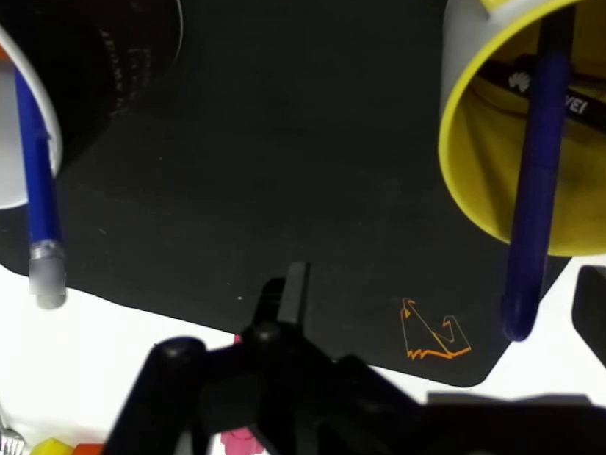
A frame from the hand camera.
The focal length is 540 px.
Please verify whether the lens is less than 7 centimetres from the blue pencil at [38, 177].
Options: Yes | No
No
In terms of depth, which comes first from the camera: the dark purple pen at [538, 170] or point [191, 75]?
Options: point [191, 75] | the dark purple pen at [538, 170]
the dark purple pen at [538, 170]
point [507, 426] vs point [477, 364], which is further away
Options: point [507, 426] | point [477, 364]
point [477, 364]
